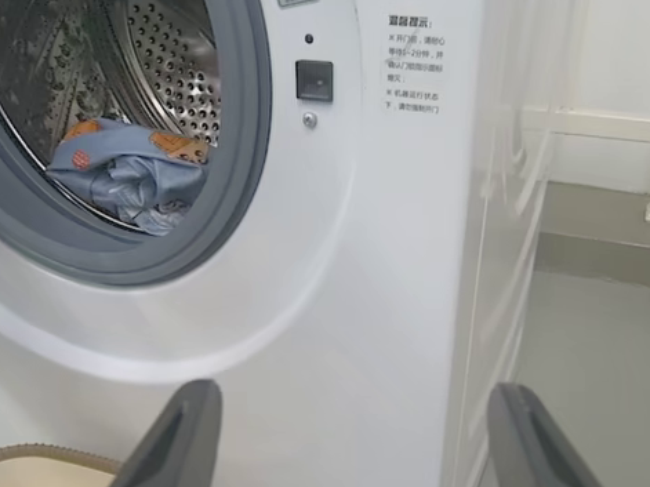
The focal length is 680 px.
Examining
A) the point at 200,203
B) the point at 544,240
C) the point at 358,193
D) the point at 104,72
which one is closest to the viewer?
the point at 358,193

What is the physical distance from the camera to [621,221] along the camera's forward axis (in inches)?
49.43

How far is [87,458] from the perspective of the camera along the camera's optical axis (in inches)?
23.52

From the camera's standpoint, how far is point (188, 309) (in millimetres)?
531

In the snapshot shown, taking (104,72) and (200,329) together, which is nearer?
(200,329)

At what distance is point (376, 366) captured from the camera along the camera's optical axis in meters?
0.453

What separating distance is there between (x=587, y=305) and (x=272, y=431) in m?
0.784

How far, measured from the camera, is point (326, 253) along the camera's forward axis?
1.460 feet

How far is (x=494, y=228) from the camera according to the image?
1.625 ft

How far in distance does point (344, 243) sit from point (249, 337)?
128 mm

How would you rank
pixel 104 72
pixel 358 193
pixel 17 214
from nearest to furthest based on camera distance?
pixel 358 193, pixel 17 214, pixel 104 72

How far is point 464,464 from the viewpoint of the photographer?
1.845 feet

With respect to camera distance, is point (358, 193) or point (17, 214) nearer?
point (358, 193)

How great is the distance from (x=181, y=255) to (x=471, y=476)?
35.9 cm

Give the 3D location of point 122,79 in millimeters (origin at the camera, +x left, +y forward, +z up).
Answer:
(264, 914, 209)

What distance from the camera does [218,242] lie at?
49.5cm

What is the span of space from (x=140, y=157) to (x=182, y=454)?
1.734 ft

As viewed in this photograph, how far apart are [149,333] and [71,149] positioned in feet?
0.588

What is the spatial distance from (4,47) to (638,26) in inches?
40.98

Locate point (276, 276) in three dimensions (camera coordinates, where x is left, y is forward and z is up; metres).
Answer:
(0.036, 0.481, -0.024)

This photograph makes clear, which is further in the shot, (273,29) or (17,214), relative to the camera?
(17,214)

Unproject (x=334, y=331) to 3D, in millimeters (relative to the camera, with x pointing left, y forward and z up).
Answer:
(-5, 456, -60)

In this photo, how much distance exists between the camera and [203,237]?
494 millimetres
